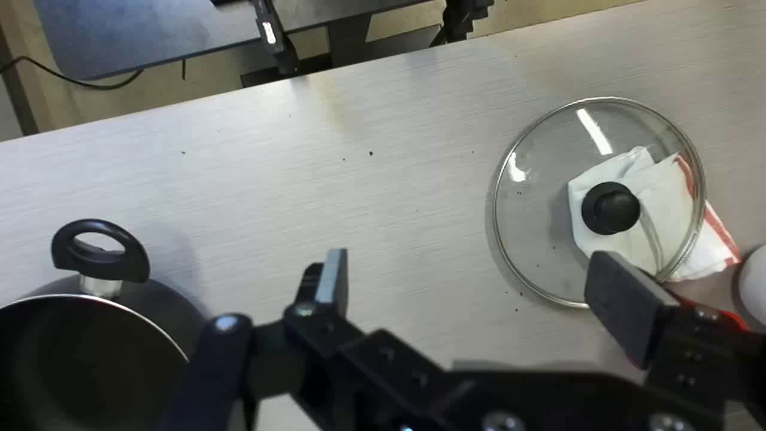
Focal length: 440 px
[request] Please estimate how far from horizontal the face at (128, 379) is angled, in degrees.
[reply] 1°
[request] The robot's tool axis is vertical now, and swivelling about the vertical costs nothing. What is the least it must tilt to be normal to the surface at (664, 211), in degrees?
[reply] 4°
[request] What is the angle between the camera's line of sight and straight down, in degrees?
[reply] 11°
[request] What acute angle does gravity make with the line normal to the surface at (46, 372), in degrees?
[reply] 24°
